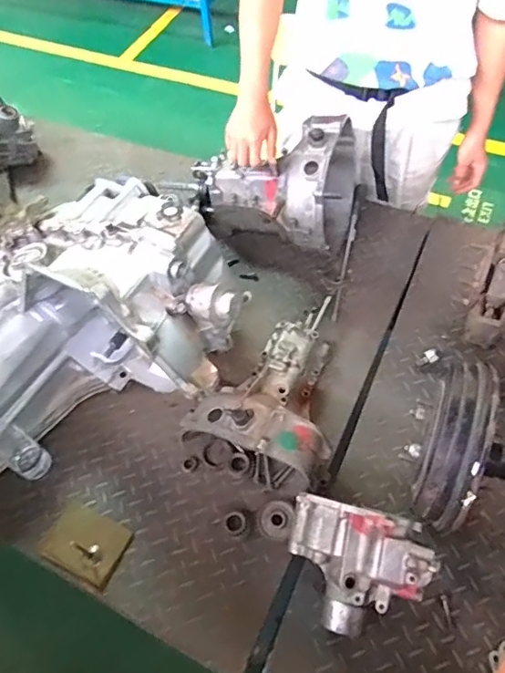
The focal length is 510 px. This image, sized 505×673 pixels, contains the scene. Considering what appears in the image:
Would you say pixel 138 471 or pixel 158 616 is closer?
pixel 158 616

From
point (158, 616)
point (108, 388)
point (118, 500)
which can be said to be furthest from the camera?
point (108, 388)

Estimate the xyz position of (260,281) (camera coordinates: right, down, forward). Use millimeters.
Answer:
(19, -133, 1230)

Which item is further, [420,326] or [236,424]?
[420,326]

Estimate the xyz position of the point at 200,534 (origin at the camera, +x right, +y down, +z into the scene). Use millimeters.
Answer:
(-92, 355, 912)

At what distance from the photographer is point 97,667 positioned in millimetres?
1425

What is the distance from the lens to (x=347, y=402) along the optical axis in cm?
103.9

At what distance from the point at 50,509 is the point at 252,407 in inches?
17.26

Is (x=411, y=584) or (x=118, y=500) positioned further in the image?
(x=118, y=500)

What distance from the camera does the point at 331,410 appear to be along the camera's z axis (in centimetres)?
105.1

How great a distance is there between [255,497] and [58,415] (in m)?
0.442

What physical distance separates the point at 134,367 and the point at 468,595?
2.389 ft

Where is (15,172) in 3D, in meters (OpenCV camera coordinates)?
(-0.704, -0.487, 1.517)

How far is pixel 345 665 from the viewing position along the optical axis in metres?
0.771

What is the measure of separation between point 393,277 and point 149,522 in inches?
29.11

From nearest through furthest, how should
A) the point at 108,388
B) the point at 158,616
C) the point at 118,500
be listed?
the point at 158,616 → the point at 118,500 → the point at 108,388

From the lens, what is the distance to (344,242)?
1252 mm

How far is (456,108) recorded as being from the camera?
116.7cm

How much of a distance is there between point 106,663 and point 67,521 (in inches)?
30.03

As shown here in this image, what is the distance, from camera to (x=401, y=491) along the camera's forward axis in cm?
91.3

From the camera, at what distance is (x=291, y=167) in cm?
107.4

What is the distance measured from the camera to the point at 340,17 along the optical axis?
1004mm

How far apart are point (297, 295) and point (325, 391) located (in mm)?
246
